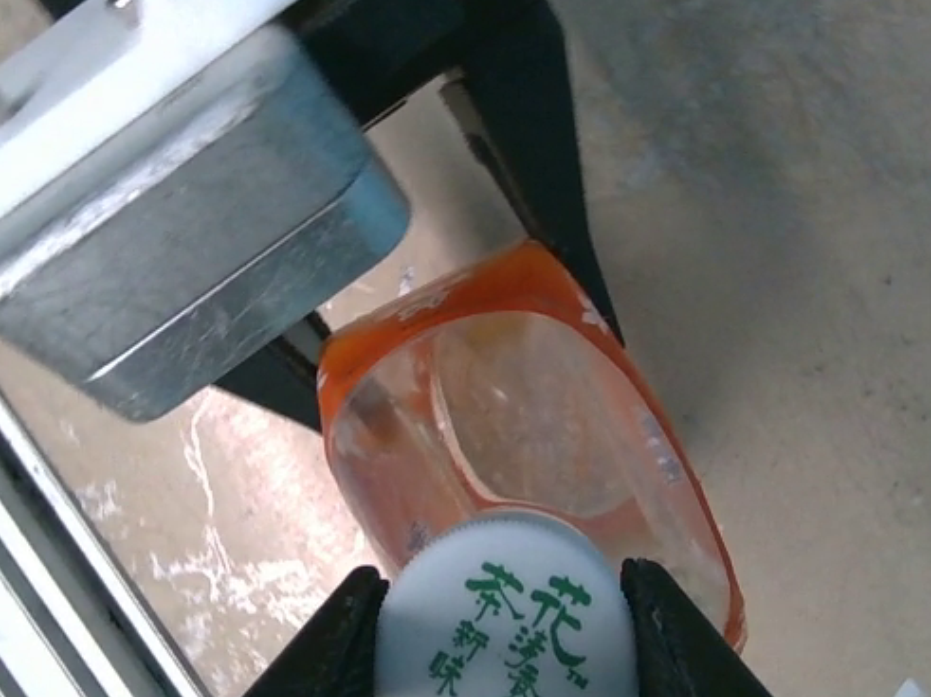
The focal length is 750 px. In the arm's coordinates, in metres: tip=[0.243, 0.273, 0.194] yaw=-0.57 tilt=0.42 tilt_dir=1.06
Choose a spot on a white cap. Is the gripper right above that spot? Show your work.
White cap: pixel (507, 639)
Going straight down, the gripper lands at: (508, 602)
Error right in the image ~ 0.001 m
Error up in the image ~ 0.001 m
Image right, in the arm's axes = (cos(yaw), sin(yaw)) = (cos(-0.57), sin(-0.57)) = (0.842, -0.540)
Image up, in the arm's axes = (-sin(yaw), cos(yaw)) = (0.540, 0.842)
Move = error right * image right + error up * image up = 0.001 * (0.842, -0.540) + 0.001 * (0.540, 0.842) = (0.001, 0.000) m
New position = tip + move = (0.243, 0.273) + (0.001, 0.000) = (0.244, 0.273) m
Distance to move = sqrt(0.001**2 + 0.000**2) = 0.001 m
Lined up (within 0.02 m)? 0.001 < 0.02, so yes
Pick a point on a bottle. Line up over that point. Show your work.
Bottle: pixel (486, 393)
Going straight down, the gripper lands at: (508, 602)
Error right in the image ~ -0.005 m
Error up in the image ~ 0.021 m
Image right, in the arm's axes = (cos(yaw), sin(yaw)) = (cos(-0.57), sin(-0.57)) = (0.842, -0.540)
Image up, in the arm's axes = (-sin(yaw), cos(yaw)) = (0.540, 0.842)
Move = error right * image right + error up * image up = -0.005 * (0.842, -0.540) + 0.021 * (0.540, 0.842) = (0.007, 0.020) m
New position = tip + move = (0.243, 0.273) + (0.007, 0.020) = (0.250, 0.293) m
Distance to move = sqrt(0.007**2 + 0.020**2) = 0.021 m
Already lined up (within 0.02 m)? 0.021 >= 0.02, so no
